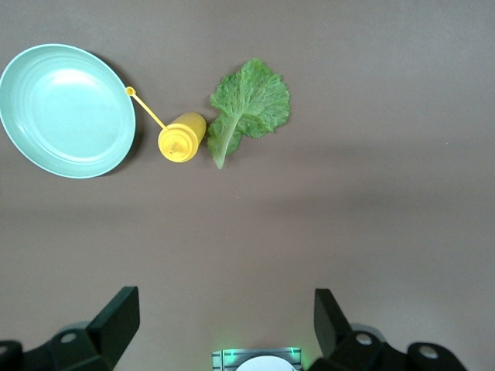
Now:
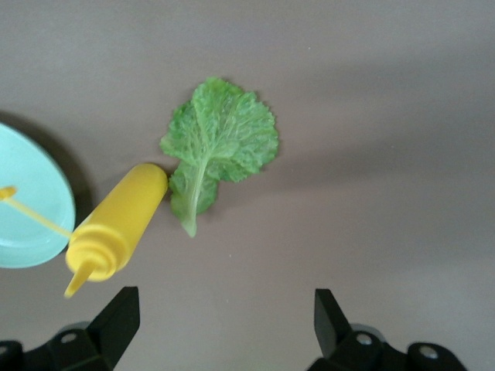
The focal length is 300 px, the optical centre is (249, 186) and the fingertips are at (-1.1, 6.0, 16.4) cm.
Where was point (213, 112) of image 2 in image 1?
[252, 82]
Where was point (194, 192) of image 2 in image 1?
[228, 135]
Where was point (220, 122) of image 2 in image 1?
[254, 90]
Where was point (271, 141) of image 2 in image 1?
[284, 110]
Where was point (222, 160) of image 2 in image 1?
[249, 118]
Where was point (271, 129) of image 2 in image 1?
[286, 102]
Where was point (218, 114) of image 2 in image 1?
[254, 84]
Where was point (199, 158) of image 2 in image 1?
[235, 112]
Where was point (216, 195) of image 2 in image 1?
[238, 145]
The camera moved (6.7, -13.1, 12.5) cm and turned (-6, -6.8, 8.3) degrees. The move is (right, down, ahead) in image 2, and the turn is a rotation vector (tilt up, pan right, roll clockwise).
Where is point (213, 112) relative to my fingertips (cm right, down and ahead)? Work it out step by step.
Match in image 1: (252, 82)
Lens distortion: small
Without the rotation = (252, 82) rotated by (6, 6.8, -8.3) degrees = (270, 43)
Parallax in y = 43 - 112 = -69 px
Pixels from centre = 43 - 186 = -143 px
Depth = (focal length * move down - pixels from centre * move ahead) / parallax = (300 * (-13.1) - (-143) * 12.5) / (-69) = (-3930 - (-1787.5)) / (-69) = -2142.5 / (-69) = 31.1 cm
Right of the camera = (x - centre x) * depth / focal length = (213 - 249) * 31.1 / 300 = -3.7 cm
Down from the camera = (y - centre y) * depth / focal length = (112 - 186) * 31.1 / 300 = -7.7 cm
Offset = (right, down, depth) - fingertips = (-3.7, -7.7, 31.1) - (-1.1, 6.0, 16.4) = (-2.6, -13.7, 14.7) cm
Would closing now pinch that exact spot? no
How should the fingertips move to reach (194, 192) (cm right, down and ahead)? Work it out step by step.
Match in image 1: (228, 135)
Lens distortion: small
Without the rotation = (228, 135) rotated by (6, 6.8, -8.3) degrees = (254, 103)
Parallax in y = 103 - 192 = -89 px
Pixels from centre = 103 - 186 = -83 px
Depth = (focal length * move down - pixels from centre * move ahead) / parallax = (300 * (-13.1) - (-83) * 12.5) / (-89) = (-3930 - (-1037.5)) / (-89) = -2892.5 / (-89) = 32.5 cm
Right of the camera = (x - centre x) * depth / focal length = (194 - 249) * 32.5 / 300 = -6.0 cm
Down from the camera = (y - centre y) * depth / focal length = (192 - 186) * 32.5 / 300 = 0.7 cm
Offset = (right, down, depth) - fingertips = (-6.0, 0.7, 32.5) - (-1.1, 6.0, 16.4) = (-4.9, -5.3, 16.1) cm
Would closing now pinch that exact spot? no
